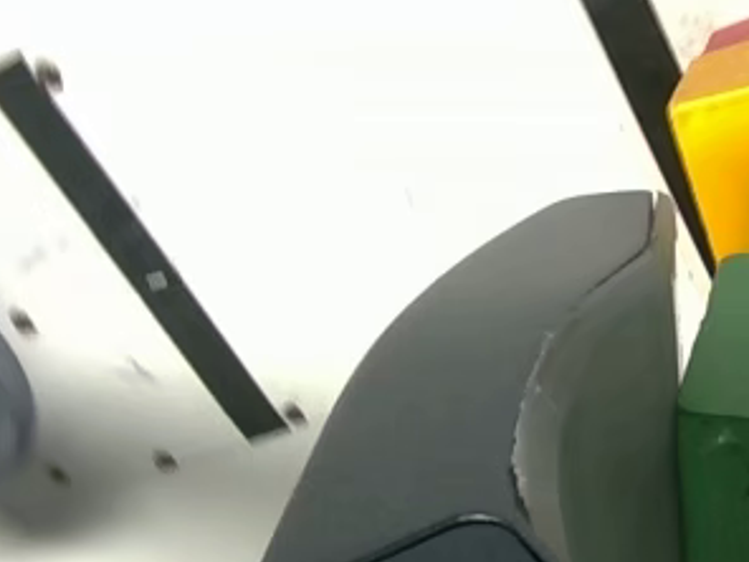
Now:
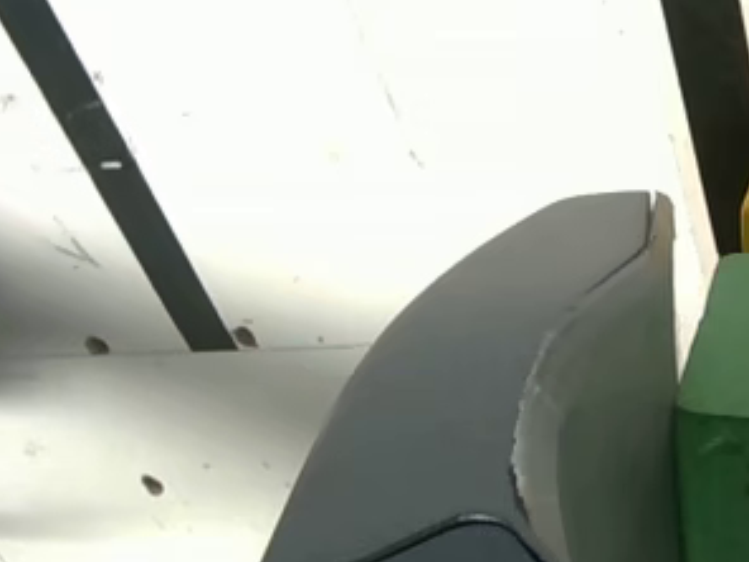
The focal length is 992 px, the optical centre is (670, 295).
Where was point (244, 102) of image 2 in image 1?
[262, 193]
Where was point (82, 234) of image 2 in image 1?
[139, 353]
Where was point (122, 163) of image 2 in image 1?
[167, 278]
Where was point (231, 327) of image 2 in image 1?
[281, 409]
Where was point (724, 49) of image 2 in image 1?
[645, 41]
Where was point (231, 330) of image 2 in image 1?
[281, 411]
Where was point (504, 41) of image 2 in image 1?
[469, 82]
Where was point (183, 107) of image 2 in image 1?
[212, 211]
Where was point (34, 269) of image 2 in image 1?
[100, 400]
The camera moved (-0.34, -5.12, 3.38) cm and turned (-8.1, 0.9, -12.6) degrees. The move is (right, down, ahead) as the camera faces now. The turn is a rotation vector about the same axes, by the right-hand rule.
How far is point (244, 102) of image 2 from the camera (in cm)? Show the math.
In image 1: (262, 193)
Lens distortion: small
Without the rotation = (262, 193) rotated by (8.1, -0.9, 12.6) degrees = (280, -45)
Parallax in y = -45 - 102 = -147 px
Pixels from centre = -45 - 295 = -340 px
Depth = (focal length * move down - pixels from centre * move ahead) / parallax = (992 * (-5.12) - (-340) * 3.38) / (-147) = (-5079.04 - (-1149.2)) / (-147) = -3929.84 / (-147) = 26.7 cm
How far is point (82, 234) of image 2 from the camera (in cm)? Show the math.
In image 1: (139, 353)
Lens distortion: small
Without the rotation = (139, 353) rotated by (8.1, -0.9, 12.6) degrees = (129, 92)
Parallax in y = 92 - 234 = -142 px
Pixels from centre = 92 - 295 = -203 px
Depth = (focal length * move down - pixels from centre * move ahead) / parallax = (992 * (-5.12) - (-203) * 3.38) / (-142) = (-5079.04 - (-686.14)) / (-142) = -4392.9 / (-142) = 30.9 cm
